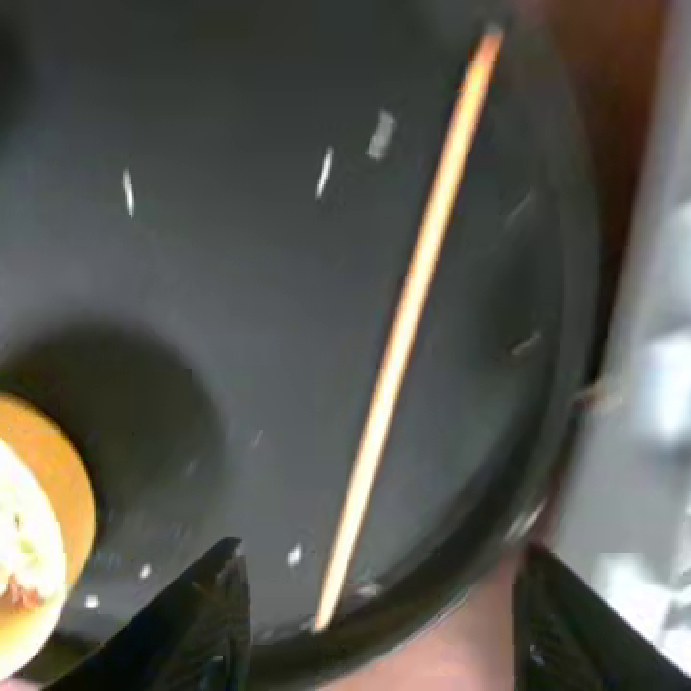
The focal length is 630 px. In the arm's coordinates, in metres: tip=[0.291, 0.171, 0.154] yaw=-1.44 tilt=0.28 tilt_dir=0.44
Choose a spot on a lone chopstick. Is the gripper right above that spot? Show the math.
Lone chopstick: at (405, 329)
Where the gripper would land: (407, 362)
Gap right in the picture: about -0.001 m
Gap up in the picture: about 0.014 m
Picture right, in the arm's axes = (cos(yaw), sin(yaw)) = (cos(-1.44), sin(-1.44)) = (0.130, -0.991)
Picture up, in the arm's axes = (-sin(yaw), cos(yaw)) = (0.991, 0.130)
Move = gap right * picture right + gap up * picture up = -0.001 * (0.130, -0.991) + 0.014 * (0.991, 0.130) = (0.014, 0.003) m
Goal = tip + move = (0.291, 0.171) + (0.014, 0.003) = (0.305, 0.174) m
Length of the move = sqrt(0.014^2 + 0.003^2) = 0.014 m
Lined up (within 0.02 m)? 0.014 < 0.02, so yes
